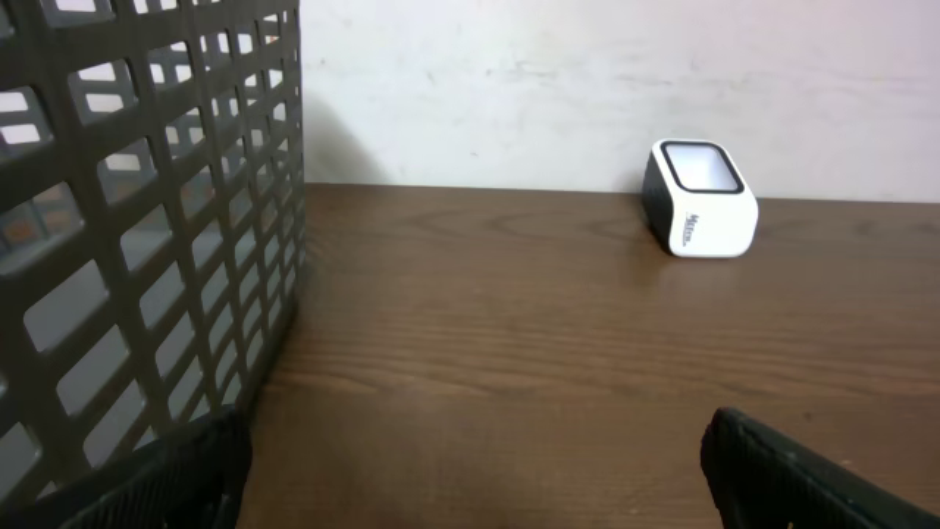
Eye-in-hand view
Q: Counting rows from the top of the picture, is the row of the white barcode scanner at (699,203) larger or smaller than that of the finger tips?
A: smaller
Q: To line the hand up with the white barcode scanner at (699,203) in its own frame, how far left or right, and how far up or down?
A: 22.2 centimeters to the right, 7.8 centimeters down
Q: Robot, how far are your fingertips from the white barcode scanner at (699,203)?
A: 44.3 centimeters
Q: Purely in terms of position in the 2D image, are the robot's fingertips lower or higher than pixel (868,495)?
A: higher
